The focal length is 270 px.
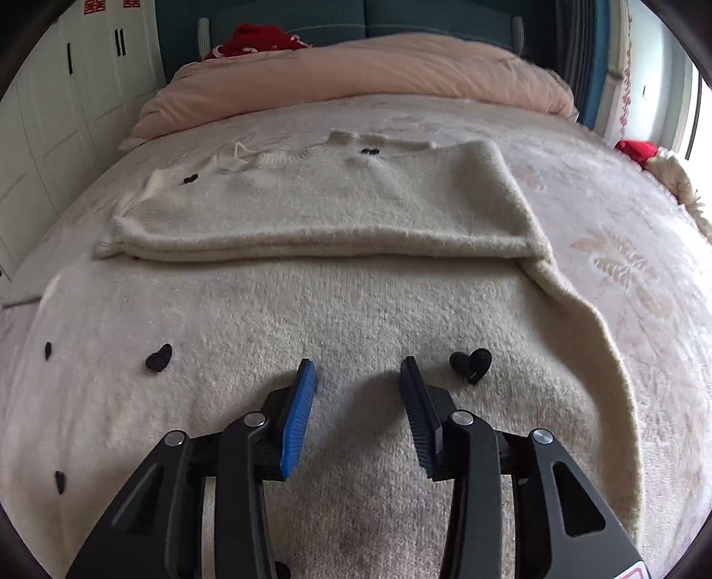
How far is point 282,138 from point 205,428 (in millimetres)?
447

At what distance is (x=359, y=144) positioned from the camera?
31.9cm

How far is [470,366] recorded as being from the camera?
129 millimetres

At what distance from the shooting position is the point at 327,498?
95 mm

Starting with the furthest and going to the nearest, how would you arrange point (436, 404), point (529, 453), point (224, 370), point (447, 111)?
1. point (447, 111)
2. point (224, 370)
3. point (436, 404)
4. point (529, 453)

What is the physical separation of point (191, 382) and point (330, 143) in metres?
0.33

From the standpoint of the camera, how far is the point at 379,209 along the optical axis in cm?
22.2

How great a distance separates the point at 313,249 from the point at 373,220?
2.30 inches

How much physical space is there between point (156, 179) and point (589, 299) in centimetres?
52.0

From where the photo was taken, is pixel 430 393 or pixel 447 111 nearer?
pixel 430 393

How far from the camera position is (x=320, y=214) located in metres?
0.22

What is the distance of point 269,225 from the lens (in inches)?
8.10

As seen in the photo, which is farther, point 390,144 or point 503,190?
point 390,144

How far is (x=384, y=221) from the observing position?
8.28 inches

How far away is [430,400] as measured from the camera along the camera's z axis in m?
0.09

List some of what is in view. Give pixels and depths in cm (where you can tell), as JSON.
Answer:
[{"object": "cream sweater", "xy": [311, 209], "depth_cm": 22.2}, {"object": "bed", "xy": [623, 232]}]

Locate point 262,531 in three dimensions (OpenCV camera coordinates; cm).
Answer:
(-2.1, 5.0, 4.2)

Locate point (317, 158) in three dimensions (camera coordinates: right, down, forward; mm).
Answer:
(-46, -171, 296)
